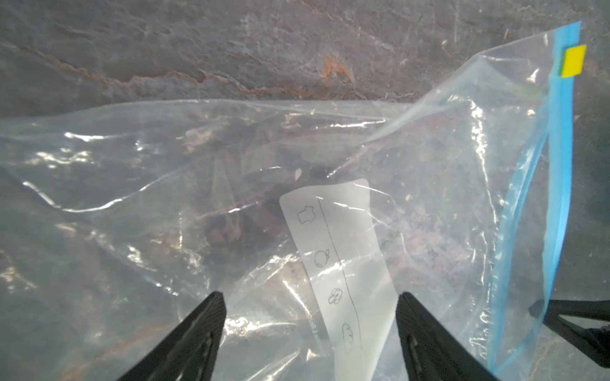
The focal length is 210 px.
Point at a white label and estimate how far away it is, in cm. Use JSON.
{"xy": [327, 212], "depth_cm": 13.0}
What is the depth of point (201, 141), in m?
0.106
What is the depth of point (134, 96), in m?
0.096
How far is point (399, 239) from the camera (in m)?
0.149
